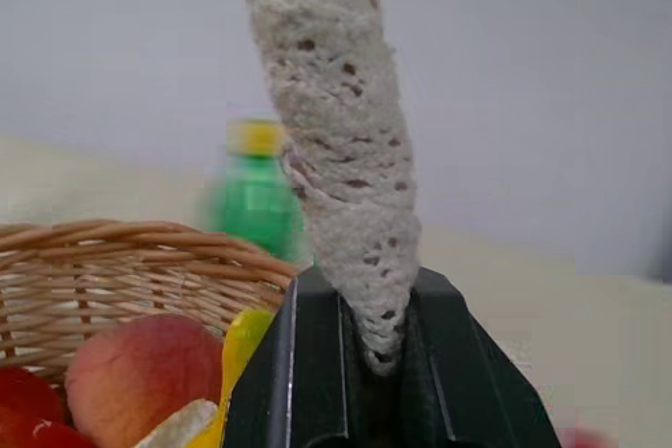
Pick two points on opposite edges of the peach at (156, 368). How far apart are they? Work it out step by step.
Real size ≈ 5.9 cm
Edge pixels: (72, 417), (212, 336)
Size in the image = √((212 - 72)² + (417 - 336)²) = 162 px
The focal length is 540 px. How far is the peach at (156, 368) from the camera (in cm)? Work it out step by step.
Distance from the camera = focal length · real size / size in the image = 540 · 5.9 / 162 = 19.7 cm
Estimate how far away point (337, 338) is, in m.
0.065
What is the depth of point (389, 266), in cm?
7.0
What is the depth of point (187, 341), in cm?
20.9
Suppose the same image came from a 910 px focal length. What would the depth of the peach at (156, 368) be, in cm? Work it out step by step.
Distance from the camera = focal length · real size / size in the image = 910 · 5.9 / 162 = 33.1 cm
